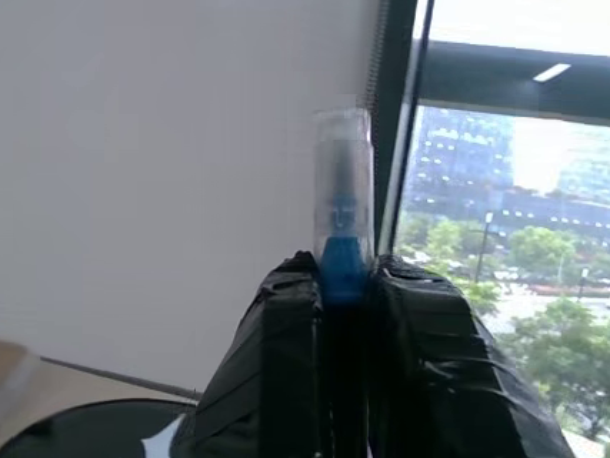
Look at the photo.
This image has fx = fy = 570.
The depth of the blue-tipped pen at (340, 210) is 3.5 in.
The blue-tipped pen at (340, 210) and point (463, 340) sit about 1.1 in from each other.
The distance from the camera to point (463, 340) is 2.7 in.
The camera sees point (295, 328) at a depth of 2.7 in.
From where the picture was taken, point (322, 213) is about 3.5 in away.
Comparing point (426, 316) and point (56, 420), the more distant object is point (56, 420).
